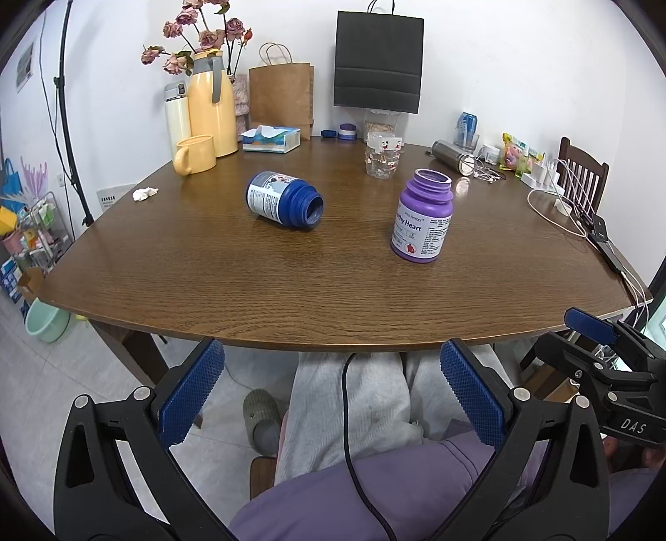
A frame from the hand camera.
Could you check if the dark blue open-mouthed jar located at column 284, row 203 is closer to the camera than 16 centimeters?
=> No
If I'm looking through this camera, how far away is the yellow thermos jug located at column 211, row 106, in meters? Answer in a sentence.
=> In this image, the depth of the yellow thermos jug located at column 211, row 106 is roughly 0.498 meters.
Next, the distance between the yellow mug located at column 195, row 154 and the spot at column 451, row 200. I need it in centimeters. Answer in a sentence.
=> The direct distance between the yellow mug located at column 195, row 154 and the spot at column 451, row 200 works out to 52.3 centimeters.
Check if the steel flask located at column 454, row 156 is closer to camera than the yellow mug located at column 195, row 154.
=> No
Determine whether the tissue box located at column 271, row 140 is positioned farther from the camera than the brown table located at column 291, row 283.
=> Yes
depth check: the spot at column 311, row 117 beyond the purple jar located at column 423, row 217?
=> Yes
